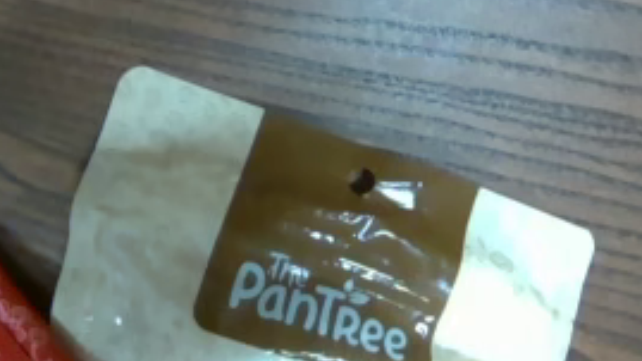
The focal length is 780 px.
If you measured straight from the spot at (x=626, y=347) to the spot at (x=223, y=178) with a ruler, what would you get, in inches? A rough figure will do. Approximately 6in.
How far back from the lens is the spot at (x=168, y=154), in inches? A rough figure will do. Approximately 9in.
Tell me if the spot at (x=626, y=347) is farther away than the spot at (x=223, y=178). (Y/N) Y.
